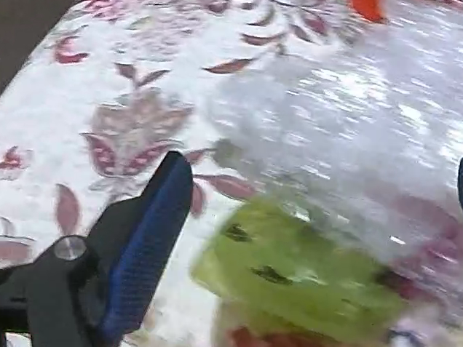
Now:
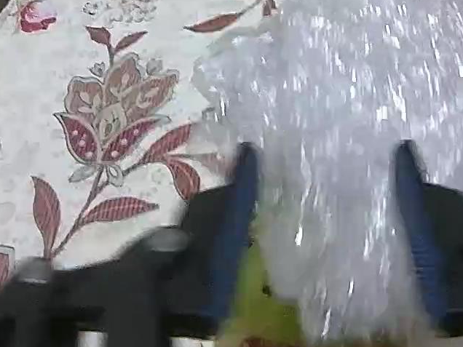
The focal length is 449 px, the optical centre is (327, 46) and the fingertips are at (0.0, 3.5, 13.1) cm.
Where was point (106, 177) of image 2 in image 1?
[123, 188]
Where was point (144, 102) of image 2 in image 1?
[162, 129]
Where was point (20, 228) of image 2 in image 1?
[41, 225]
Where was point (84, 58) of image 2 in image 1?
[110, 89]
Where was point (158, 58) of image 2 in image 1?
[177, 93]
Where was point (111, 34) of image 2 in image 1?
[136, 70]
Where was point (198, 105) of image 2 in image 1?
[210, 134]
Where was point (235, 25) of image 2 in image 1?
[249, 68]
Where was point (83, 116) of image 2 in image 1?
[107, 136]
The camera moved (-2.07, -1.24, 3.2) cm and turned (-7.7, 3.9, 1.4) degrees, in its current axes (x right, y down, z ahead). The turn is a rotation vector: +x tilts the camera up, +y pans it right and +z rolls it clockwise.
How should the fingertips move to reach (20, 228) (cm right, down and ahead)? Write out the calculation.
Match in image 1: (41, 225)
Lens distortion: significant, but it mostly cancels in the depth
Corrected for the turn = (41, 225) rotated by (7.7, -3.9, -1.4) degrees = (14, 172)
Parallax in y = 172 - 228 = -56 px
Pixels from centre = 172 - 46 = 126 px
Depth = (focal length * move down - pixels from centre * move ahead) / parallax = (449 * (-1.24) - 126 * 3.2) / (-56) = (-556.76 - 403.2) / (-56) = -959.96 / (-56) = 17.1 cm
Right of the camera ~ -15.4 cm
Down from the camera ~ 9.1 cm
From the fingertips = (right, down, depth) - fingertips = (-15.4, 9.1, 17.1) - (0.0, 3.5, 13.1) = (-15.4, 5.6, 4.0) cm
Between the fingers? no
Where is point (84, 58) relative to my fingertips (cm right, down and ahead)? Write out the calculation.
Match in image 1: (110, 89)
Lens distortion: too large to triangulate
Depth ~ 26.3 cm
Right of the camera ~ -16.0 cm
Down from the camera ~ 0.8 cm
From the fingertips = (right, down, depth) - fingertips = (-16.0, 0.8, 26.3) - (0.0, 3.5, 13.1) = (-16.0, -2.7, 13.2) cm
Between the fingers? no
